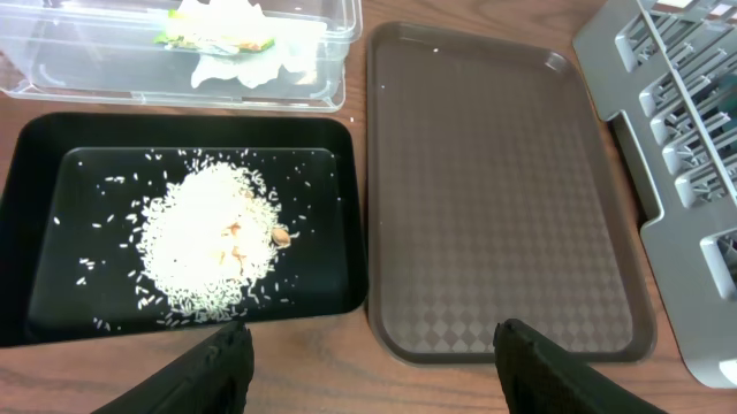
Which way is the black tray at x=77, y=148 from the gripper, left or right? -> left
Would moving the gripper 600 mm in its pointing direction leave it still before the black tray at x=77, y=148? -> no
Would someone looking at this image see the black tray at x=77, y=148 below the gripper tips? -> no
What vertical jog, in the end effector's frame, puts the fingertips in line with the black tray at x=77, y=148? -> down: 28 mm
